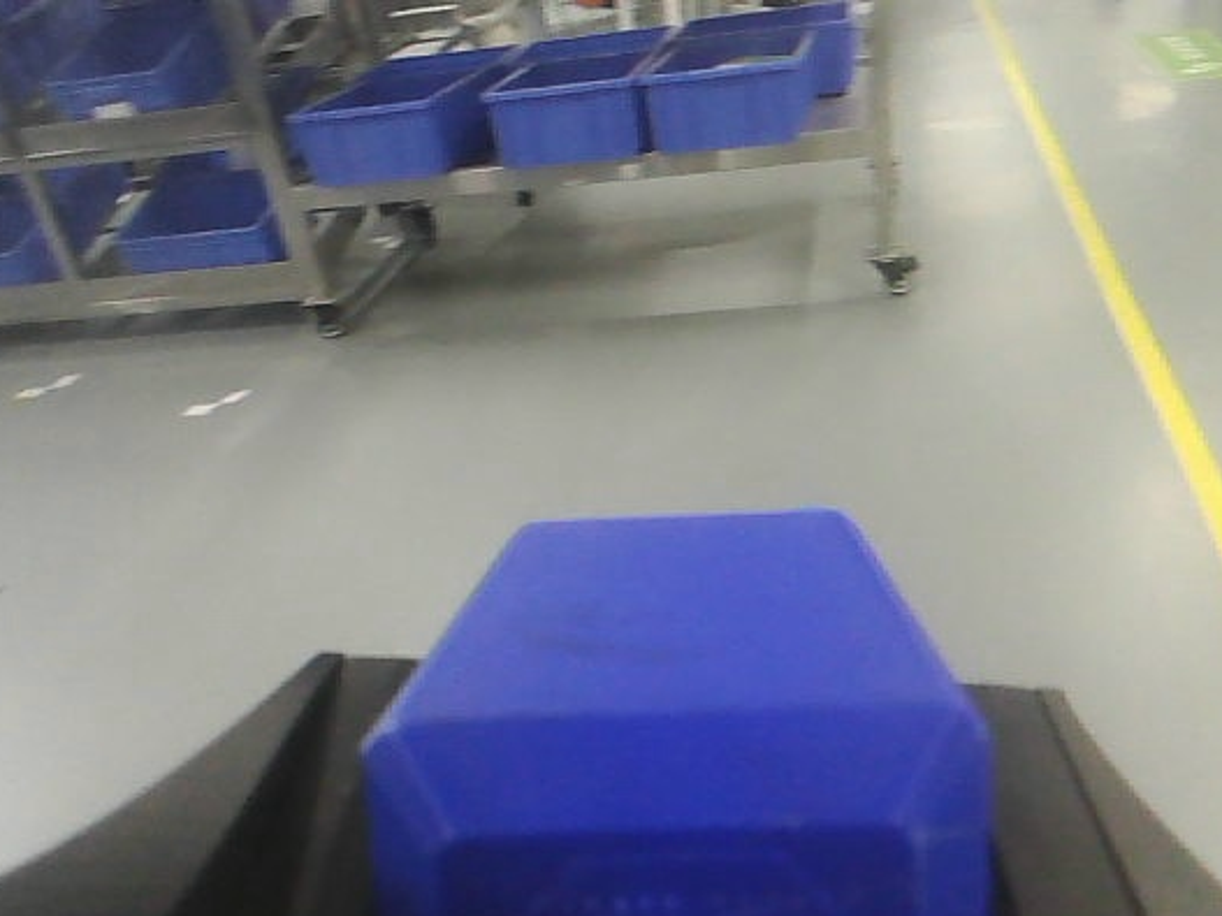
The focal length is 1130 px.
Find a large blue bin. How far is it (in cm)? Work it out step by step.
Pixel: (680, 822)
Edge pixels: (372, 812), (988, 812)
Size in the image = 988 − 372 = 616 px
Actual size ≈ 4.4 cm
Depth = focal length × actual size / size in the image = 1130 × 4.4 / 616 = 8.1 cm
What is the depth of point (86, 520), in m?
2.257
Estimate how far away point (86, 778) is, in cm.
163.7
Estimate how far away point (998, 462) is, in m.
1.966
